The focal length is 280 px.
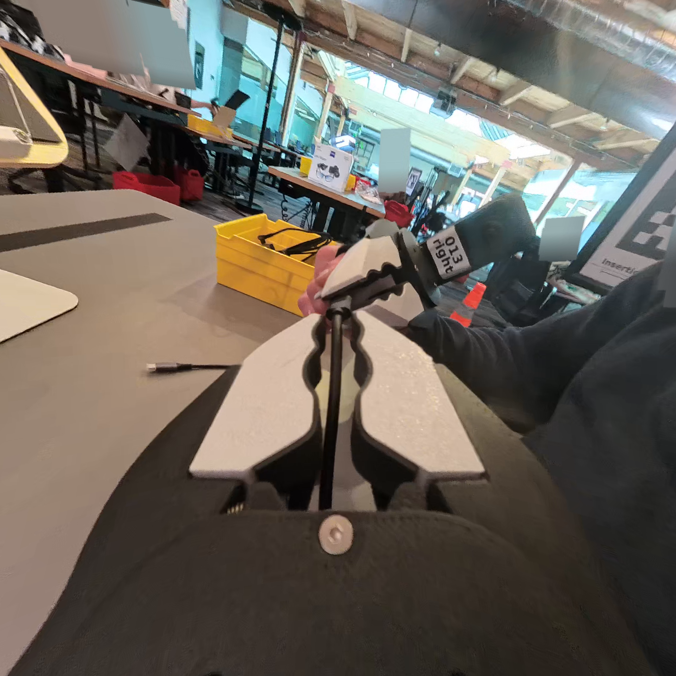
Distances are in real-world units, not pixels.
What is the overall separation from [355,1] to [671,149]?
4373mm

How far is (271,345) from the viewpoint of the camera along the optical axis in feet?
0.34

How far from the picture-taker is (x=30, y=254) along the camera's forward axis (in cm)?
41.4

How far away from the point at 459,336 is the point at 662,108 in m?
5.17

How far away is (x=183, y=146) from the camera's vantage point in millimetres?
2905

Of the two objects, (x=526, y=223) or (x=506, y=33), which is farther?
(x=506, y=33)

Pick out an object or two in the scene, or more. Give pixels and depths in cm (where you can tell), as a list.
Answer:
- black cable (330, 420)
- white sticker (448, 254): 25.4 cm
- white sign (651, 233): 53.9 cm
- yellow bin (256, 270): 49.2 cm
- white printed box (329, 166): 183.0 cm
- stand (30, 303): 33.4 cm

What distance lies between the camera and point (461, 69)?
4.96 metres

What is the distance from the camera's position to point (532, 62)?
3140mm

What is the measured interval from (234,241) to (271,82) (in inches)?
148.40

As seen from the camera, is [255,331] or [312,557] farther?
[255,331]

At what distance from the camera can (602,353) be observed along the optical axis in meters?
0.31

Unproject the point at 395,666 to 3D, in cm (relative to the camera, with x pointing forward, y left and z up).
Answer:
(3.7, -0.7, -4.2)

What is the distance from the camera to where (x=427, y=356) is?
0.10m

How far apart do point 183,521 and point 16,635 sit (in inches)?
8.29

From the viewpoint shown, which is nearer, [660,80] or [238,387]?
[238,387]

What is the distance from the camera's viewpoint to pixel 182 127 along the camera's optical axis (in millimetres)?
2481

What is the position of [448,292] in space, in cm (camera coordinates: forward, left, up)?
(389.9, -152.2, 62.7)
